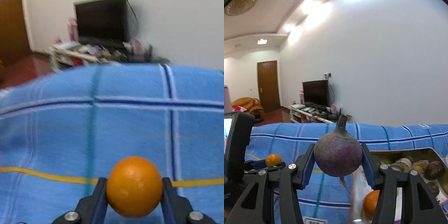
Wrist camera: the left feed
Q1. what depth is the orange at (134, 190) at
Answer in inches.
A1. ~3.7 in

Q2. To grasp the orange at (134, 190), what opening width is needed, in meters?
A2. ~0.034 m

